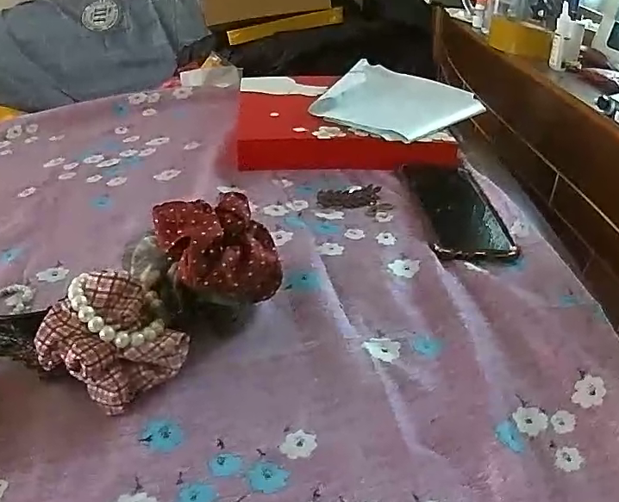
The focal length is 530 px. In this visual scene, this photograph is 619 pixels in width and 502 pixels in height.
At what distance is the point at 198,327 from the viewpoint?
0.359 metres

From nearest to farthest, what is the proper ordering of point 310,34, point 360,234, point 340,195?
1. point 360,234
2. point 340,195
3. point 310,34

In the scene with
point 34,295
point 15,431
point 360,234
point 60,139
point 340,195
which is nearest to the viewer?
point 15,431

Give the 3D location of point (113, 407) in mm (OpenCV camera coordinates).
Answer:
(-118, 90, 292)

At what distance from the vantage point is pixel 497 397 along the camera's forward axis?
1.036 ft

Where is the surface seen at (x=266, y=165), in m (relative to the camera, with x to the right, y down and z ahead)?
(-0.043, -0.091, 0.554)

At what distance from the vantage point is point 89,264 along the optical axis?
0.425 m

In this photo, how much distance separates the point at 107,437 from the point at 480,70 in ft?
2.801

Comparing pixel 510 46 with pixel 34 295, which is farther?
pixel 510 46

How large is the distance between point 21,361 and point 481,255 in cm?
37.0

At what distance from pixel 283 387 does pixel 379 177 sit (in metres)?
0.295

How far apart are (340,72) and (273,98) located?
30.87 inches

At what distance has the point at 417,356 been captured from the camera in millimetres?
345

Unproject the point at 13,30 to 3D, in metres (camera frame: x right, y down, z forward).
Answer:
(-0.976, -0.841, 1.533)

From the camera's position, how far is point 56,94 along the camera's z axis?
1.584 metres

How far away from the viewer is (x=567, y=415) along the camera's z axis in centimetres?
30.3

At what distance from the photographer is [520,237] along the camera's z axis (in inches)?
17.95

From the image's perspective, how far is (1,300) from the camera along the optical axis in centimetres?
38.9

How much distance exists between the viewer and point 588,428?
293 mm

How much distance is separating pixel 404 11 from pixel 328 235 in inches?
47.56

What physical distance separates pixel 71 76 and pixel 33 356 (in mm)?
1548

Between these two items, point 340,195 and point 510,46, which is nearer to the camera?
point 340,195
